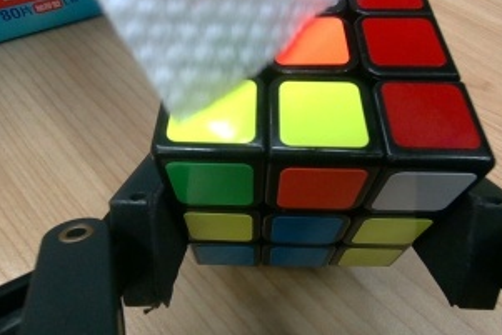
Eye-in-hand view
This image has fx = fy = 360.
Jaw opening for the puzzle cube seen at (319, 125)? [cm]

Close to 6.1 cm.

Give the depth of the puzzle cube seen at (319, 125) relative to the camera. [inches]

That's 2.2 in.

